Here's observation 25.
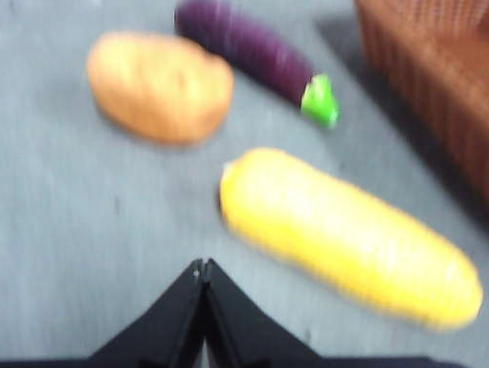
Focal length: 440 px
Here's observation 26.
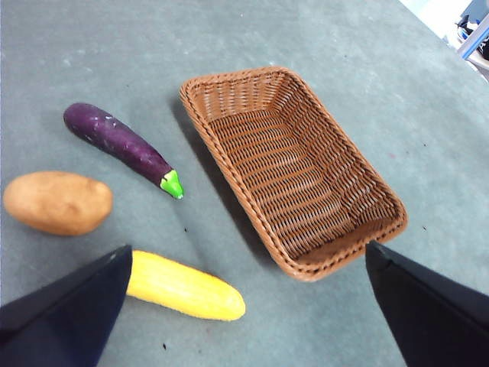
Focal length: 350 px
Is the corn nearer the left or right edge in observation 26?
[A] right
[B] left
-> B
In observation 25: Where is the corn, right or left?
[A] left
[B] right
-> B
